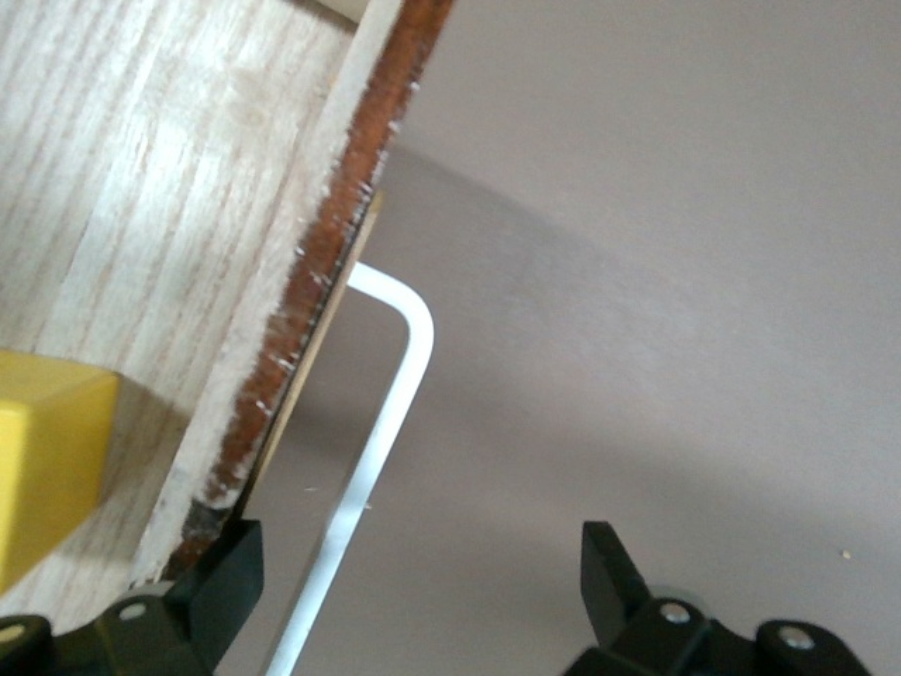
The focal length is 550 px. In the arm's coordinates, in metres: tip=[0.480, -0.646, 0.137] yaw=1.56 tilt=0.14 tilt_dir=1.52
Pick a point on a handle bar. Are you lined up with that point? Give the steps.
Handle bar: pixel (387, 409)
Going straight down, the gripper lands at: (400, 432)
Offset right in the image ≈ -0.006 m
Offset up in the image ≈ 0.014 m
Image right, in the arm's axes = (cos(yaw), sin(yaw)) = (cos(1.56), sin(1.56)) = (0.011, 1.000)
Image up, in the arm's axes = (-sin(yaw), cos(yaw)) = (-1.000, 0.011)
Move = offset right · image right + offset up · image up = -0.006 · (0.011, 1.000) + 0.014 · (-1.000, 0.011) = (-0.014, -0.006) m
Target = tip + move = (0.480, -0.646) + (-0.014, -0.006) = (0.466, -0.652) m
Distance to move = √((-0.014)² + (-0.006)²) = 0.015 m
Lined up (within 0.02 m)? 0.015 < 0.02, so yes
